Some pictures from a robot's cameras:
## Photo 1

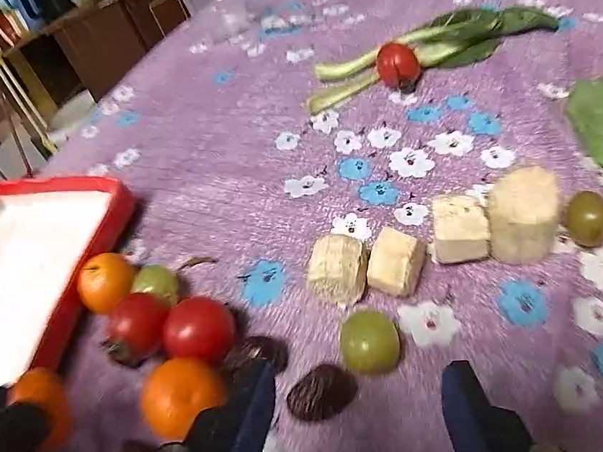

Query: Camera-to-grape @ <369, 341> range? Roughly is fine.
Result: roughly 167 millimetres
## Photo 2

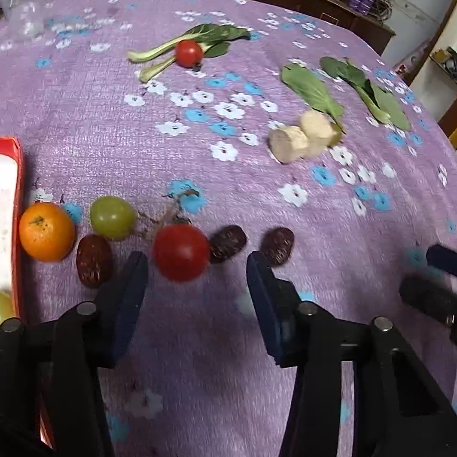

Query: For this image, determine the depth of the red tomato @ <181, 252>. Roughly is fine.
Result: roughly 137 millimetres
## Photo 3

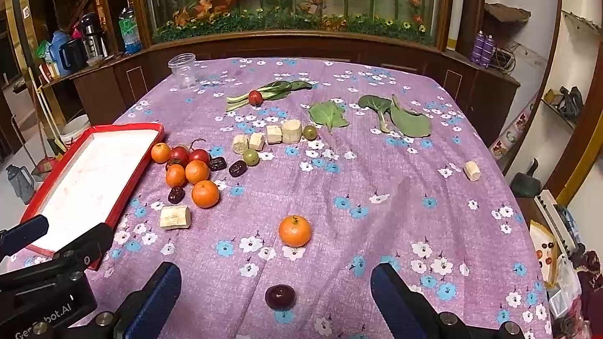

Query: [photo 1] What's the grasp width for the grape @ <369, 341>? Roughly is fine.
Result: roughly 25 millimetres
